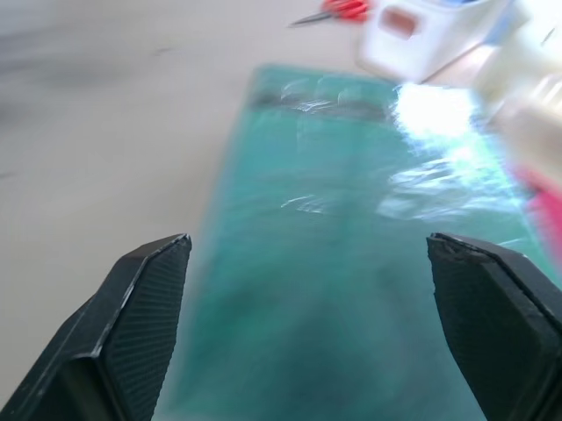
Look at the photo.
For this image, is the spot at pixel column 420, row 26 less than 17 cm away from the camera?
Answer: No.
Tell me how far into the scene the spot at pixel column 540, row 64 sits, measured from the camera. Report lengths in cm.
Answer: 24.6 cm.
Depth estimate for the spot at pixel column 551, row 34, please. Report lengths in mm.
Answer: 265 mm.
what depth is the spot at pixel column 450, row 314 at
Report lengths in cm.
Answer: 8.6 cm.
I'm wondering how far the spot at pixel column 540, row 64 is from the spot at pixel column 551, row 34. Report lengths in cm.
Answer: 4.3 cm.
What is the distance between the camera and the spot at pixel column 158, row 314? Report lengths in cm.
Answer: 7.5 cm.
